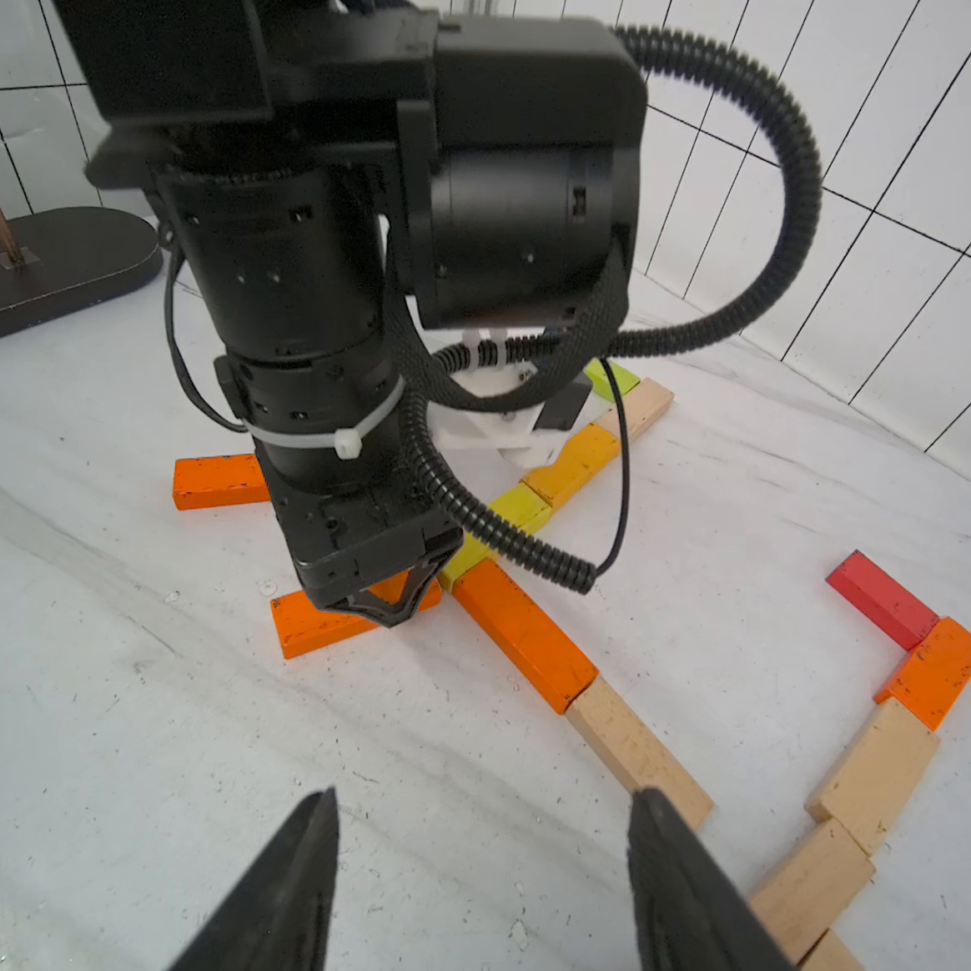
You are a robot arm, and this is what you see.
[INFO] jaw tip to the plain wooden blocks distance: 20.8 centimeters
